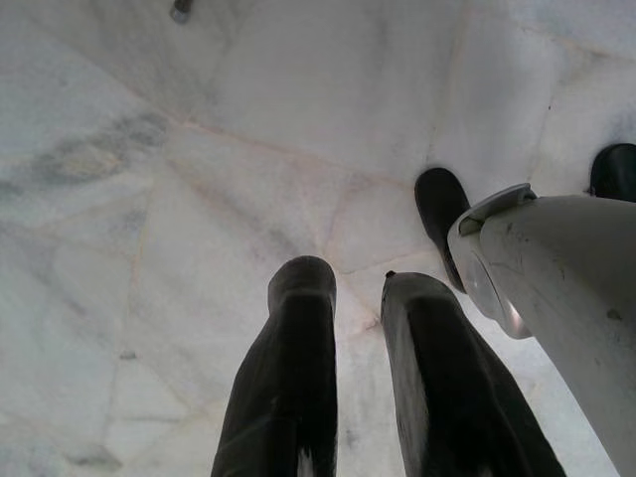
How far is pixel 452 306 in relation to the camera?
0.08 meters

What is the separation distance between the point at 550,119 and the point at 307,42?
37.3 cm

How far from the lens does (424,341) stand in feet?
0.22

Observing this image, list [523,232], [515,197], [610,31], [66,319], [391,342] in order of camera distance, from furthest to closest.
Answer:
[66,319] → [610,31] → [515,197] → [523,232] → [391,342]

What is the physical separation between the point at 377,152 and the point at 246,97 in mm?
220

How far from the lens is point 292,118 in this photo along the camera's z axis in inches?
24.77

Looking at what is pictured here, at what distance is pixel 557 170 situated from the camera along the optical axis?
23.32 inches

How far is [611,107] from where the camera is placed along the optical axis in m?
0.57

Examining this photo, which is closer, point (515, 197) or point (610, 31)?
point (515, 197)

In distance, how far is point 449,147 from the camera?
60.5cm

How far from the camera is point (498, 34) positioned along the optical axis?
1.888 ft

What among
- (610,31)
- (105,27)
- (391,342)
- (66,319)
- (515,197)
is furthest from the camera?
(66,319)

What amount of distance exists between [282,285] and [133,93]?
0.68 m

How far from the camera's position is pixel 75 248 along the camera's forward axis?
2.357 feet

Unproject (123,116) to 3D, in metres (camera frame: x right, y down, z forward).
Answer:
(-0.325, -0.199, 0.664)

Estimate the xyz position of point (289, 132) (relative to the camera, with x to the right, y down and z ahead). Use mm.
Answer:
(-50, -164, 633)

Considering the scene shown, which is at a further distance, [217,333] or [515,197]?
[217,333]

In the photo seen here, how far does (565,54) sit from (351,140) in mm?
323

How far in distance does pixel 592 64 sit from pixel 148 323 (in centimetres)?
81.2

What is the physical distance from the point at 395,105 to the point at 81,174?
534 mm

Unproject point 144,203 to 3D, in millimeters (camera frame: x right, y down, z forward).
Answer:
(-299, -59, 685)

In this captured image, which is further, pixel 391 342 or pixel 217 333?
pixel 217 333

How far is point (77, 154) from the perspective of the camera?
2.252 feet
